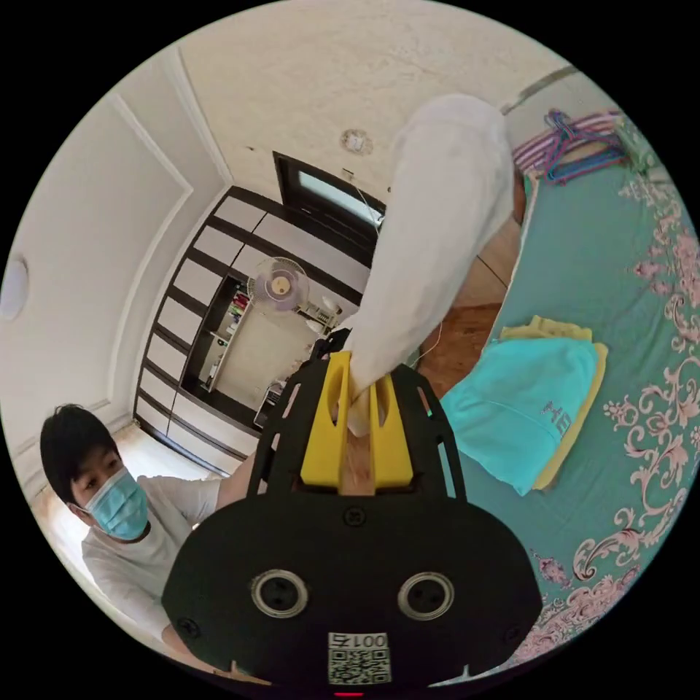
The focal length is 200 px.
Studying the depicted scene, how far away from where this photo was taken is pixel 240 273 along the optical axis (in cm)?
215.4

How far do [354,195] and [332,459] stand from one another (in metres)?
2.16

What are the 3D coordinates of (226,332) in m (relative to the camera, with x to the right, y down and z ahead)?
(-1.655, -0.321, 2.408)

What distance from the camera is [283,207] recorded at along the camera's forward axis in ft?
6.94

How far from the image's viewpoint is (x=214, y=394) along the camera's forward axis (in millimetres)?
2538

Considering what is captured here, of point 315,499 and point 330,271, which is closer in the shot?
point 315,499

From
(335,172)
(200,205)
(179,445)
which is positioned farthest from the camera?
(179,445)

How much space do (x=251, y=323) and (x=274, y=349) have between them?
1.562 feet

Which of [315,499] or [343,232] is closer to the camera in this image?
[315,499]

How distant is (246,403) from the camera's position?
272.6cm

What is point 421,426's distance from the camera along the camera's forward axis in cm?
7.5

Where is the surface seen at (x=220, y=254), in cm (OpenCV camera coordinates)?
(-162.7, -127.8, 205.3)

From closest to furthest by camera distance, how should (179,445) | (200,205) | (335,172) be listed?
(335,172), (200,205), (179,445)

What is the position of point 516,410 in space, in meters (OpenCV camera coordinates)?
(0.359, 0.115, 0.349)

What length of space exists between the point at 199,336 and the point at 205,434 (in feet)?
4.65

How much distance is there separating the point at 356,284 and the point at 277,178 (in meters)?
1.55

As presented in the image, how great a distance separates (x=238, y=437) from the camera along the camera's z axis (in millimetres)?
2486

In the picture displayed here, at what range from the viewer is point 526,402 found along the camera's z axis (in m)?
0.33

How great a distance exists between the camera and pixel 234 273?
84.13 inches

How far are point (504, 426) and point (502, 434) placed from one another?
0.02m

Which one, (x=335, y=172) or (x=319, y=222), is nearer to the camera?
(x=335, y=172)

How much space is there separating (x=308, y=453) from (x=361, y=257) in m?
2.67

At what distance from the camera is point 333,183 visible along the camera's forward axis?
1495 millimetres
